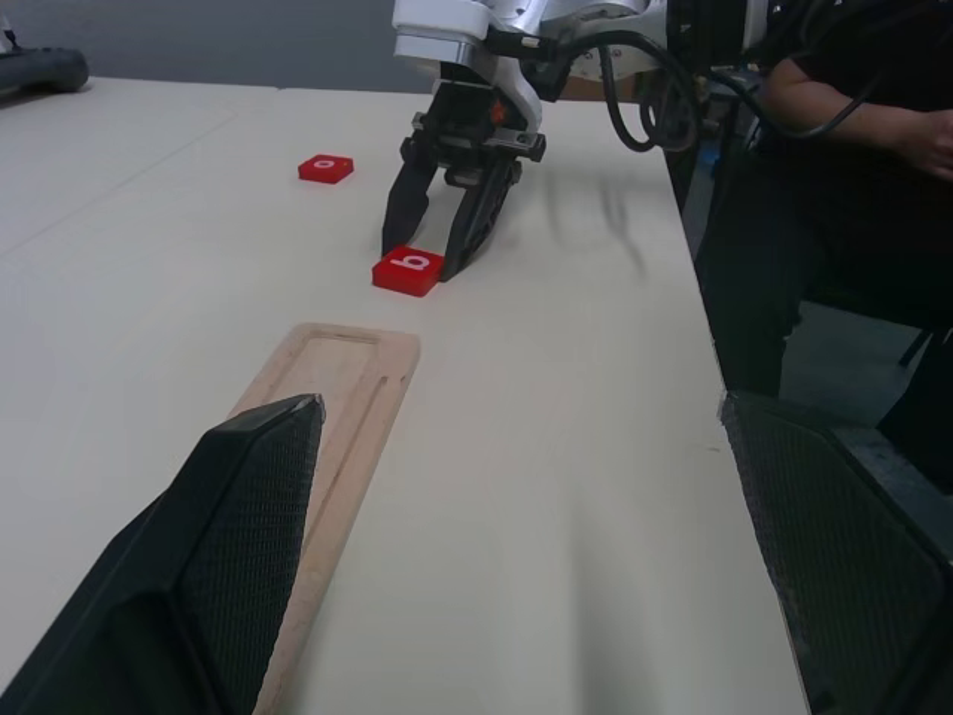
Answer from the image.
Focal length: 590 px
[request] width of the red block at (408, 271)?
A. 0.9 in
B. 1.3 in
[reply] B.
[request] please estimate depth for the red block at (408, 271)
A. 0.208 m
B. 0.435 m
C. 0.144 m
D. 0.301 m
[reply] D.
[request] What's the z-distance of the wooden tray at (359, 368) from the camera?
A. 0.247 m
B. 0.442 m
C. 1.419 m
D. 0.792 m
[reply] A.
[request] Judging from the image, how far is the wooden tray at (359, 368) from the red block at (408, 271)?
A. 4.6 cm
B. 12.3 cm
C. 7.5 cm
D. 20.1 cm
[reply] C.
